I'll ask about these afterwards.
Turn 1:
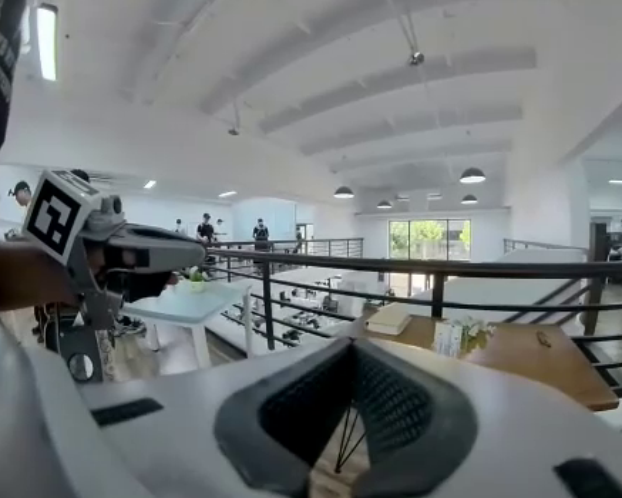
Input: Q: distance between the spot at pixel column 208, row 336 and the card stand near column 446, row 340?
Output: That's roughly 2.54 m.
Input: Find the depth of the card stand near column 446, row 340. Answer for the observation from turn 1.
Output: I'd estimate 0.60 m.
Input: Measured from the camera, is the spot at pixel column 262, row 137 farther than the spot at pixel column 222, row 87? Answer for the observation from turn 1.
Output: Yes.
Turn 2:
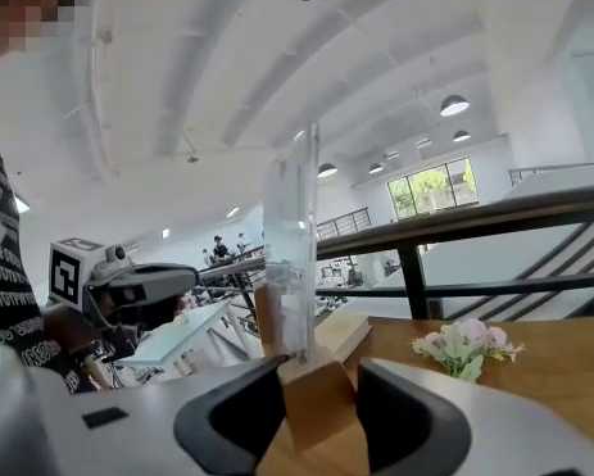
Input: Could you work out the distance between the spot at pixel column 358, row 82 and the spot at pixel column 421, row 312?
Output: About 4.57 m.
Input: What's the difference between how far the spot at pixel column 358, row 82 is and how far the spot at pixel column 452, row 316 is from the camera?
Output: Looks like 1.73 m.
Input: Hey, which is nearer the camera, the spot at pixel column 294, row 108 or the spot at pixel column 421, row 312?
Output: The spot at pixel column 421, row 312.
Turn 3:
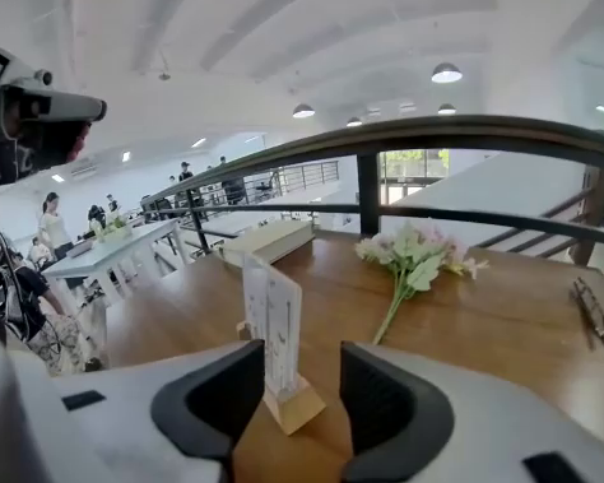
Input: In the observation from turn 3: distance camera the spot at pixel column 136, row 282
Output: Estimated at 2.13 m.
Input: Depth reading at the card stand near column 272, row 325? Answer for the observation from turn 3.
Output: Close to 0.13 m.
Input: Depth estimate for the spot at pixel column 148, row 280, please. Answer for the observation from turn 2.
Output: Maybe 0.19 m.
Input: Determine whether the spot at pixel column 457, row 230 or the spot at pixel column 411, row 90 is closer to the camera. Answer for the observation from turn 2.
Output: Should be the spot at pixel column 457, row 230.
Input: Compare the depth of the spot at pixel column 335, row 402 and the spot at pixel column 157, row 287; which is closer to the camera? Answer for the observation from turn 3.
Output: The spot at pixel column 335, row 402, by the look of it.
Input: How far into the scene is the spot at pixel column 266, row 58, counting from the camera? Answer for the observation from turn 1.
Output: It's about 2.49 m away.
